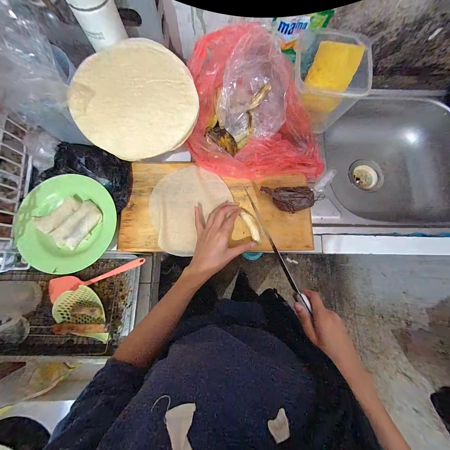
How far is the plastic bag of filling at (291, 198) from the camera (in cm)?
39.1
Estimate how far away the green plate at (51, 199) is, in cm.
39.1
